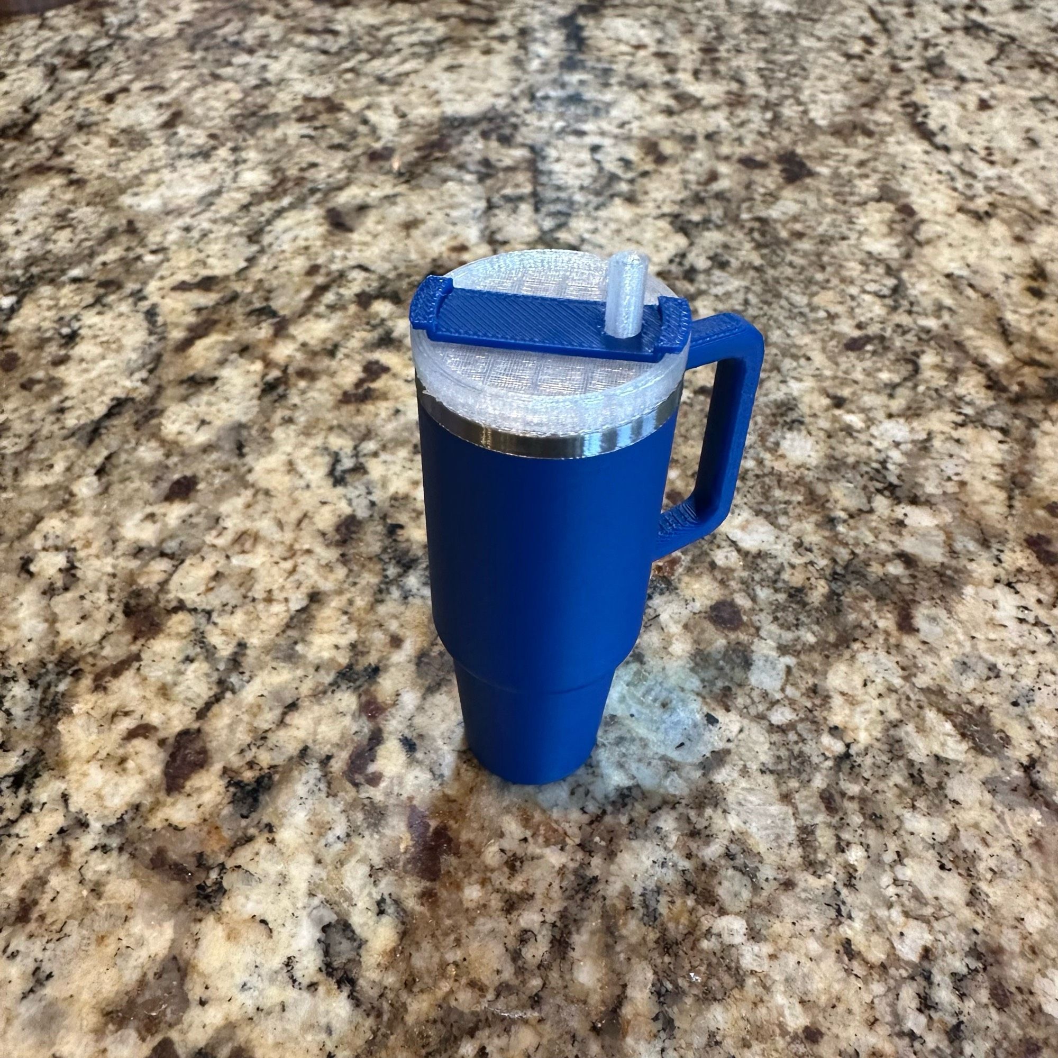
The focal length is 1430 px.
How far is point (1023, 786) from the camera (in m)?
0.23
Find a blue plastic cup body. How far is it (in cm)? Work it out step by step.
Pixel: (539, 587)
Edge pixels: (527, 781), (546, 460)
Span in pixels = sqrt((546 - 527)^2 + (781 - 460)^2) = 322 px
True span ≈ 4.5 cm
Distance from the camera = focal length * true span / span in pixels = 1430 * 4.5 / 322 = 20.0 cm
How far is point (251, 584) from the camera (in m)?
0.26
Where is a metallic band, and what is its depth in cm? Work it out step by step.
Pixel: (550, 441)
Edge pixels: (423, 409), (666, 420)
Span in pixels = sqrt((666 - 423)^2 + (420 - 409)^2) = 243 px
True span ≈ 3.1 cm
Distance from the camera = focal length * true span / span in pixels = 1430 * 3.1 / 243 = 18.2 cm
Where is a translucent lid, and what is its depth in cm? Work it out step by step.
Pixel: (543, 374)
Edge pixels: (411, 343), (682, 372)
Span in pixels = sqrt((682 - 411)^2 + (372 - 343)^2) = 273 px
True span ≈ 3.4 cm
Distance from the camera = focal length * true span / span in pixels = 1430 * 3.4 / 273 = 17.8 cm
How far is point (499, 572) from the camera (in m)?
0.20
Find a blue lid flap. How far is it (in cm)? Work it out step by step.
Pixel: (544, 321)
Edge pixels: (410, 309), (687, 336)
Span in pixels = sqrt((687 - 410)^2 + (336 - 309)^2) = 278 px
True span ≈ 3.6 cm
Distance from the camera = focal length * true span / span in pixels = 1430 * 3.6 / 278 = 18.5 cm
